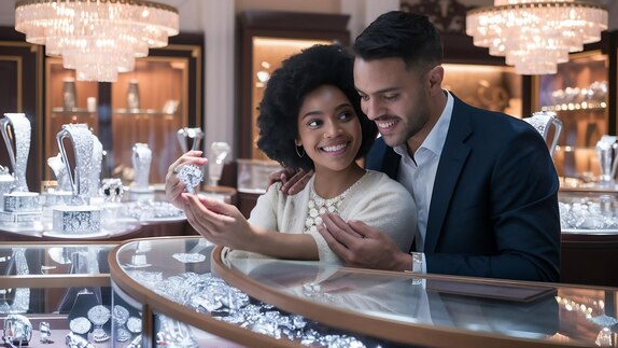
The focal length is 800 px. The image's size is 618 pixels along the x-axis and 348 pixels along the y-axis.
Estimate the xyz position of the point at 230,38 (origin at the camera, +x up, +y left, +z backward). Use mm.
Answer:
(1387, 798, -8175)

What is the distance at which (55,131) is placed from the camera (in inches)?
305

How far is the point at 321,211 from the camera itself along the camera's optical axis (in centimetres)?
211

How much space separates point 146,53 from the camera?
5961 mm

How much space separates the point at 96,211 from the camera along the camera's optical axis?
3870 mm

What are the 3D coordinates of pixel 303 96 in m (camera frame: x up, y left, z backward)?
(0.20, 0.02, -2.09)

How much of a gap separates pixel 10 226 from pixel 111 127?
3.89 meters

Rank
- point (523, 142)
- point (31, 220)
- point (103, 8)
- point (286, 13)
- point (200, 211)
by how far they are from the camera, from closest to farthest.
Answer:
1. point (200, 211)
2. point (523, 142)
3. point (31, 220)
4. point (103, 8)
5. point (286, 13)

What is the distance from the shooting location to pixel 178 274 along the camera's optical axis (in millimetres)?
1897

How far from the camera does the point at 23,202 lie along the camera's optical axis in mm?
4209

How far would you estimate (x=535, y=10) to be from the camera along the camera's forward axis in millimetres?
5637

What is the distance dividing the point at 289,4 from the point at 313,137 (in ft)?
22.1

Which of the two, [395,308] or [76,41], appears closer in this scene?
[395,308]

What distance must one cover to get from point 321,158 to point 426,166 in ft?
1.00

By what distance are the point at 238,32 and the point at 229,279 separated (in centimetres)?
688

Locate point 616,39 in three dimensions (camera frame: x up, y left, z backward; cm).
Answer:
(131, -299, -779)

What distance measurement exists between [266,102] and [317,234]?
0.46m

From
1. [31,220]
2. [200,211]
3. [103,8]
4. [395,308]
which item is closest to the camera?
[395,308]

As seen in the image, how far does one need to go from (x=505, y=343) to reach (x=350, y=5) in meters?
7.65

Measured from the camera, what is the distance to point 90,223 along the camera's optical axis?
382 centimetres

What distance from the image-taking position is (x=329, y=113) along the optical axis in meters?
2.06

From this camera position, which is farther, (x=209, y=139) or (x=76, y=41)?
(x=209, y=139)
